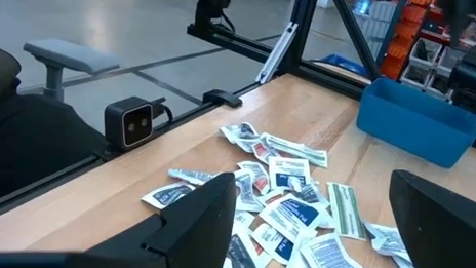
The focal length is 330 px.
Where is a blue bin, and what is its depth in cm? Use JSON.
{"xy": [406, 118], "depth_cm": 52.7}
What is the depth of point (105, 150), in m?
0.37
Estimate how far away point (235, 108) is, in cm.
53.8
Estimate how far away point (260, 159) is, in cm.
42.2
